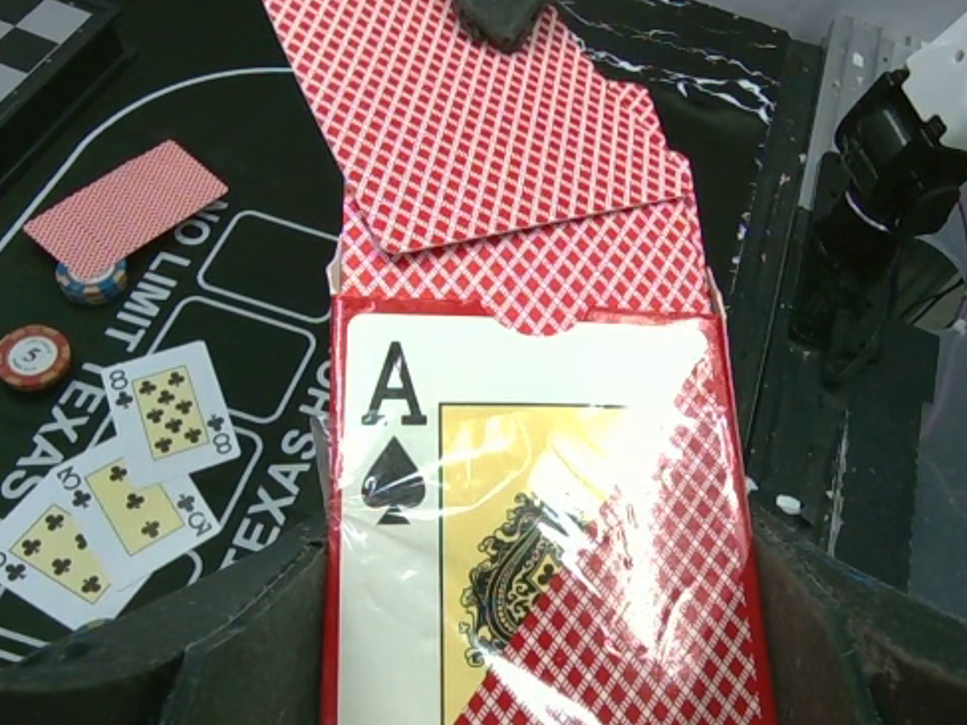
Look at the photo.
### Which direction, left or right, would a camera pan that heads toward the face-up card at pixel (169, 410)?
[A] left
[B] right
A

### Ranking the objects by how close they appear to the image's bottom edge, closest first, does the face-up card at pixel (169, 410) rank above the red-backed card at pixel (161, 187)?
[A] yes
[B] no
A

